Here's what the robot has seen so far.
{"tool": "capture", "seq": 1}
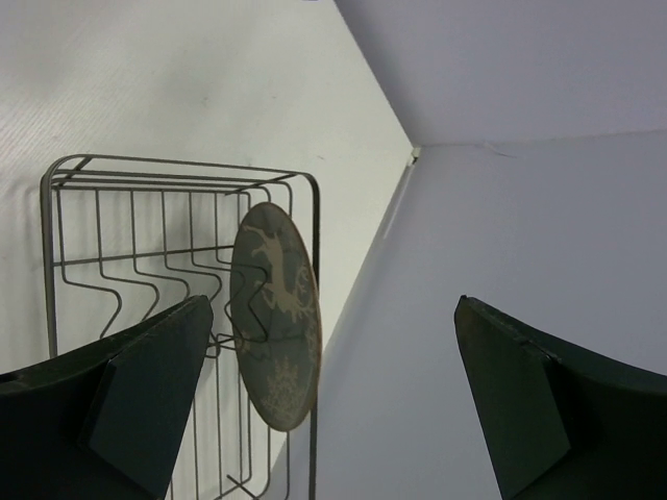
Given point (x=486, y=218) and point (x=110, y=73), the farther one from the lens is point (x=486, y=218).
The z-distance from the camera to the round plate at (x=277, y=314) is 14.5 inches.
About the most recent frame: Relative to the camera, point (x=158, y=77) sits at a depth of 16.0 inches.
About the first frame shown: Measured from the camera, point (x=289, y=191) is 21.8 inches away.
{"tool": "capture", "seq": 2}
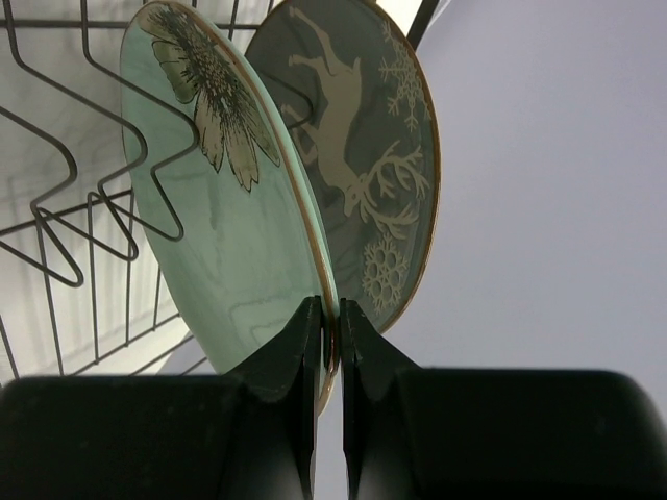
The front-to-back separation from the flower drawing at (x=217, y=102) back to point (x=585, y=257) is 10.6 inches.
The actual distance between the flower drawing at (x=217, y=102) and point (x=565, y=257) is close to 16.5 inches.
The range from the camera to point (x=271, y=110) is 5.1 inches.
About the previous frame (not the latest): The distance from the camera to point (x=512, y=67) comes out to 23.5 inches.
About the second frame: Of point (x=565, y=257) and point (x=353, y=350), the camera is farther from point (x=565, y=257).
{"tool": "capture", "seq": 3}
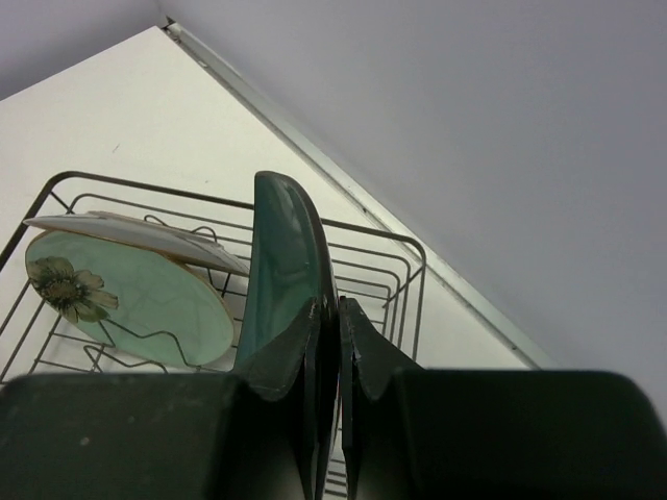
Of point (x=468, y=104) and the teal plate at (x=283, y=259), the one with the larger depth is point (x=468, y=104).
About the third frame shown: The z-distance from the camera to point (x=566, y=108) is 10.8 inches.
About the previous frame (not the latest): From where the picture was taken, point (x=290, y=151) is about 5.0 inches away.
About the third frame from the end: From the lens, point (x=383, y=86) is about 28.4 inches away.
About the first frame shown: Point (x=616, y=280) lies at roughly 19.8 inches from the camera.
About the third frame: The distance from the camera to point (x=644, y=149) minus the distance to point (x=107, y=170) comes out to -12.8 inches.
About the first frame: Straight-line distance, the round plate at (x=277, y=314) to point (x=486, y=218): 16.9 inches.
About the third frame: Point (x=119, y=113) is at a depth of 24.5 inches.
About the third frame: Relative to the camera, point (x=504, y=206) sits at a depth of 14.8 inches.
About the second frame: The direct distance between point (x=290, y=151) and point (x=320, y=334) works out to 2.3 inches.
